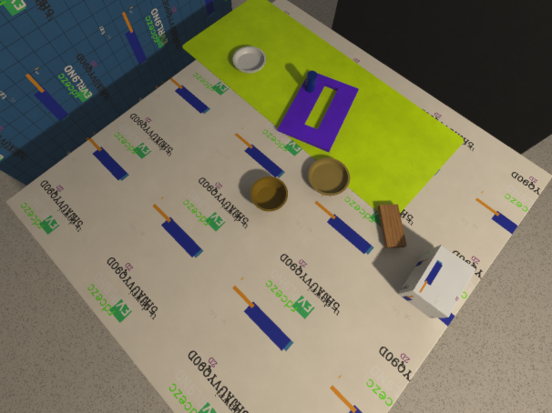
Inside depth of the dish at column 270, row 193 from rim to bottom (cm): 2.0 centimeters
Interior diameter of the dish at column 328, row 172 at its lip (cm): 7.2 centimeters
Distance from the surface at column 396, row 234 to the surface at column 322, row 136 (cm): 23.8 centimeters
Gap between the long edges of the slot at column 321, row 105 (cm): 3.1 centimeters
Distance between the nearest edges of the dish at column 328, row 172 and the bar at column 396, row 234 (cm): 6.7 centimeters
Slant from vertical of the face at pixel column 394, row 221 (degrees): 90°
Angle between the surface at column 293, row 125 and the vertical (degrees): 90°
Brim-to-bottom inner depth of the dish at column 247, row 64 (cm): 1.1 centimeters
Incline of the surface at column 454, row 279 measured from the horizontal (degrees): 0°
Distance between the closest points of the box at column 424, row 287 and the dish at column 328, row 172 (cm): 17.8 centimeters
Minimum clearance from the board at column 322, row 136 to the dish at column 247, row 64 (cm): 9.7 centimeters
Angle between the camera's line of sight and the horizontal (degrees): 70°
